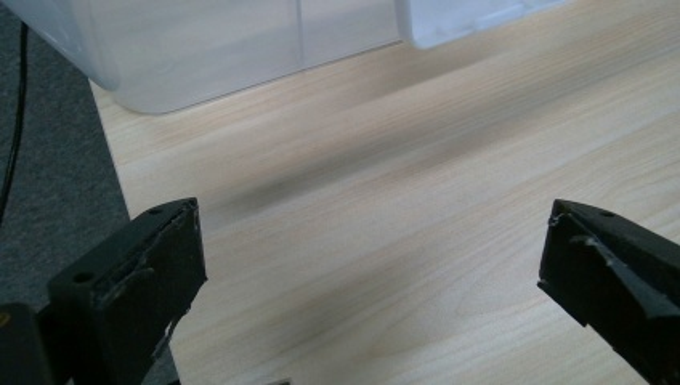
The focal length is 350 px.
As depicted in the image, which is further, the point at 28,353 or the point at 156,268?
the point at 156,268

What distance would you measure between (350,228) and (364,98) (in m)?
0.066

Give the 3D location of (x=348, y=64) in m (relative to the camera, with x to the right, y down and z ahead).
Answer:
(0.004, -0.066, 0.179)

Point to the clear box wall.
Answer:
(199, 48)

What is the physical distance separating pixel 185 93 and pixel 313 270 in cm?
10.5

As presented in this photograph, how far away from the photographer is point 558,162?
0.563 ft

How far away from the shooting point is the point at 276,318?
0.475 ft

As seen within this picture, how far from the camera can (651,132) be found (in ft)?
0.589

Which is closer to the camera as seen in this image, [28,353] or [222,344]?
[28,353]

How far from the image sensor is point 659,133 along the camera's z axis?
17.9 centimetres

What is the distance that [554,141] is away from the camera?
175 mm

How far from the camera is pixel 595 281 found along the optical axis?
0.072m

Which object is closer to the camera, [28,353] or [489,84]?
[28,353]

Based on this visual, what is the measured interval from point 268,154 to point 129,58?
0.264 ft

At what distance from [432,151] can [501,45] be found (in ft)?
0.249

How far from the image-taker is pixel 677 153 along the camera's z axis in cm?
17.7

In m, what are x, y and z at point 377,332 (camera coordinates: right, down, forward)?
(0.016, 0.059, 0.146)

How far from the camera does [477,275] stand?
0.155 metres
